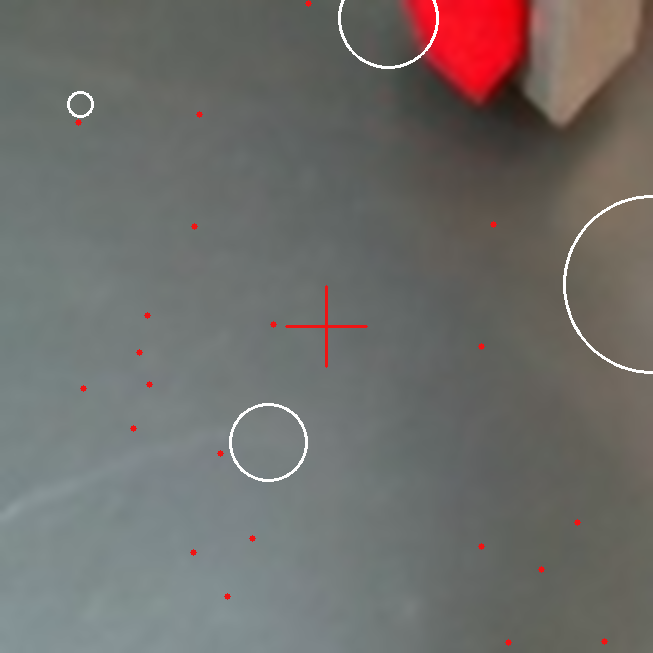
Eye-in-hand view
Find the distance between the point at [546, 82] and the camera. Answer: 135mm
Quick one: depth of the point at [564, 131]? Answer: 145mm
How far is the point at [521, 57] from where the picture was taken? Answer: 142mm
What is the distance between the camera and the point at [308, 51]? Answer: 157mm
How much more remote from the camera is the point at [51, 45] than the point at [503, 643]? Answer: 49mm
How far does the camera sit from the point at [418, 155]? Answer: 146mm
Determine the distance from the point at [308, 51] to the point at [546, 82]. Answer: 42mm
